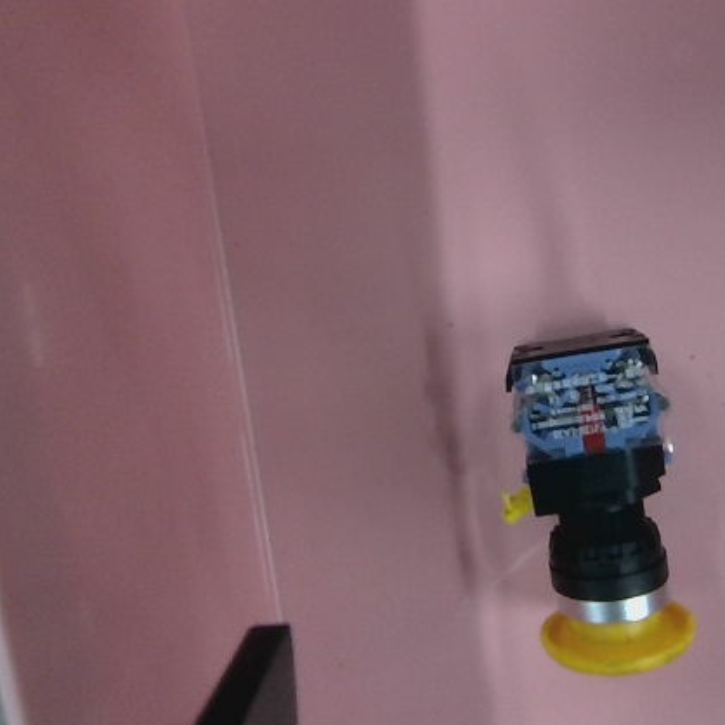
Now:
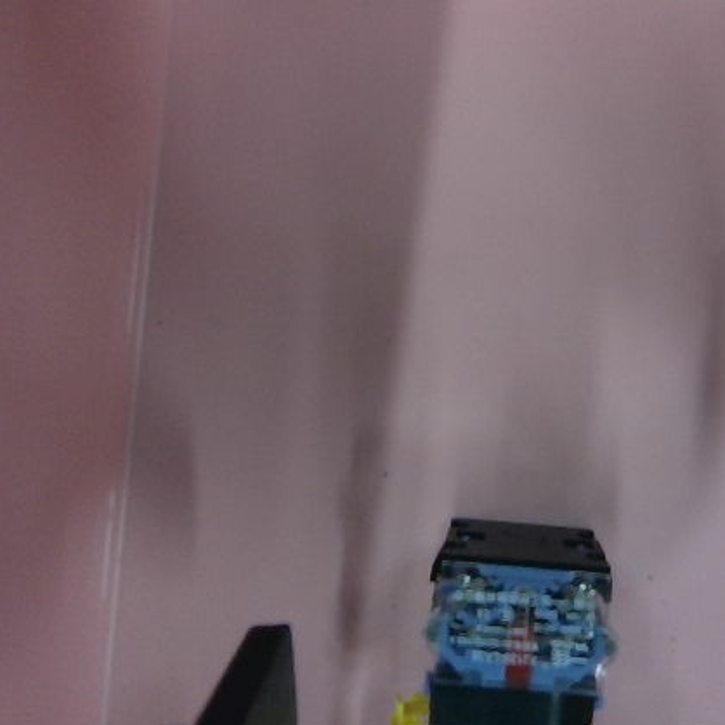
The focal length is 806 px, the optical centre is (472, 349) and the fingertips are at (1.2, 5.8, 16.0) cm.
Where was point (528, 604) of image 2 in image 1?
[588, 383]
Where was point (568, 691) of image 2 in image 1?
[637, 446]
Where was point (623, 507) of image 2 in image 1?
[656, 307]
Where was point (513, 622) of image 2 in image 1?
[580, 401]
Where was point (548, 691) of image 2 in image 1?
[622, 449]
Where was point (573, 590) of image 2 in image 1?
[623, 365]
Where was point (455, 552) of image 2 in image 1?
[520, 358]
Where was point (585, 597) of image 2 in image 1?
[634, 368]
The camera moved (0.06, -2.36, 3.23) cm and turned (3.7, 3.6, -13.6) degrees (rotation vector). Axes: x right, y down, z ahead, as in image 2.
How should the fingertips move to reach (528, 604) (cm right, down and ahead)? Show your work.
Same point in image 1: (588, 383)
Lens distortion: small
With the camera's turn undone = (588, 383) rotated by (-3.7, -3.6, 13.6) degrees = (520, 455)
Parallax in y = 455 − 604 = -149 px
Pixels from centre = 455 − 349 = 106 px
Depth = (focal length × move down − pixels from centre × move ahead) / parallax = (806 × (-2.36) − 106 × 3.23) / (-149) = (-1902.16 − 342.38) / (-149) = -2244.54 / (-149) = 15.1 cm
Right of the camera = (x − centre x) × depth / focal length = (528 − 472) × 15.1 / 806 = 1.0 cm
Down from the camera = (y − centre y) × depth / focal length = (604 − 349) × 15.1 / 806 = 4.8 cm
From the fingertips = (right, down, depth) − fingertips = (1.0, 4.8, 15.1) − (1.2, 5.8, 16.0) = (-0.2, -1.0, -0.9) cm
If I closed now, would that point be between the fingertips? maybe
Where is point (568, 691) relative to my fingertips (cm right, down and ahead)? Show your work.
Same point in image 1: (637, 446)
Lens distortion: small
With the camera's turn undone = (637, 446) rotated by (-3.7, -3.6, 13.6) degrees = (553, 528)
Parallax in y = 528 − 691 = -163 px
Pixels from centre = 528 − 349 = 179 px
Depth = (focal length × move down − pixels from centre × move ahead) / parallax = (806 × (-2.36) − 179 × 3.23) / (-163) = (-1902.16 − 578.17) / (-163) = -2480.33 / (-163) = 15.2 cm
Right of the camera = (x − centre x) × depth / focal length = (568 − 472) × 15.2 / 806 = 1.8 cm
Down from the camera = (y − centre y) × depth / focal length = (691 − 349) × 15.2 / 806 = 6.4 cm
From the fingertips = (right, down, depth) − fingertips = (1.8, 6.4, 15.2) − (1.2, 5.8, 16.0) = (0.6, 0.6, -0.8) cm
If I closed now, would that point be between the fingertips? yes
